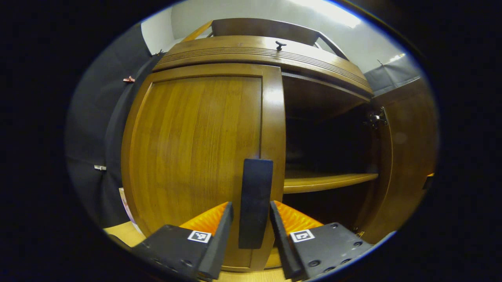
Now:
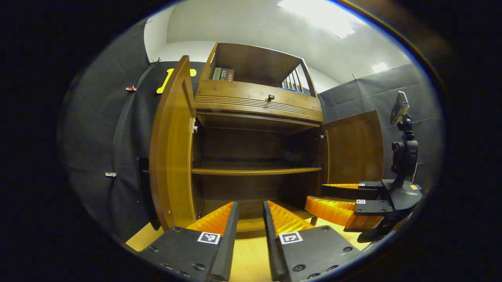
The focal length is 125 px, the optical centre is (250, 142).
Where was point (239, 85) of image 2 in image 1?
[235, 37]
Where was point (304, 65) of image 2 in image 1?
[326, 38]
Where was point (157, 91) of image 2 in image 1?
hidden
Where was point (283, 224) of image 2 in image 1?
on the gripper
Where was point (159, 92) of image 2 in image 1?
hidden
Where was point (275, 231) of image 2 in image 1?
on the gripper
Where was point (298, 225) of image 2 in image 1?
on the gripper
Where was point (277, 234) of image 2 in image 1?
on the gripper
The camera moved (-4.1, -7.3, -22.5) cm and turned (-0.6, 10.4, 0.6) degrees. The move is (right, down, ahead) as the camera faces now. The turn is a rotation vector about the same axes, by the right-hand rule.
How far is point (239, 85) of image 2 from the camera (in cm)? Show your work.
Same point in image 1: (235, 37)
Lens distortion: too large to triangulate
Depth: about 42.4 cm
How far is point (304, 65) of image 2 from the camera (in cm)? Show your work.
Same point in image 1: (326, 38)
Lens distortion: too large to triangulate
Depth: about 60.1 cm
